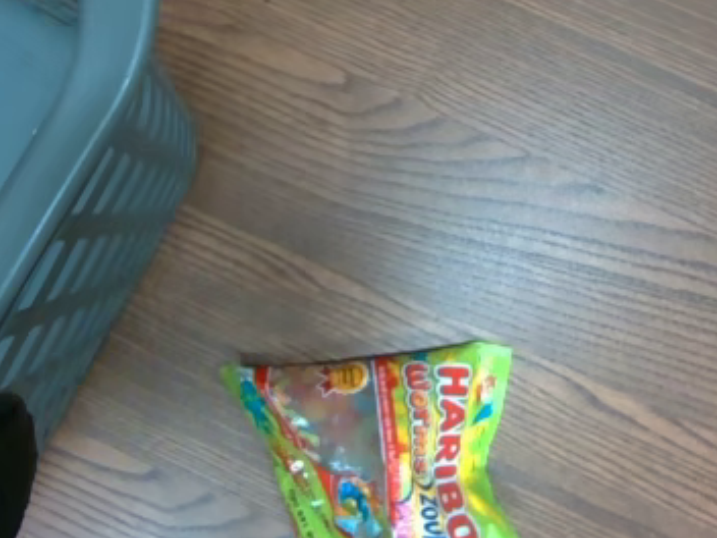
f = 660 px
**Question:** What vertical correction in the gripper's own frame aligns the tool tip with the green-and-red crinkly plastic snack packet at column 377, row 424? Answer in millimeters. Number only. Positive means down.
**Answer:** 216

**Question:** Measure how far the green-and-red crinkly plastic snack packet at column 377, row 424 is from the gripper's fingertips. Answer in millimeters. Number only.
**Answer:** 308

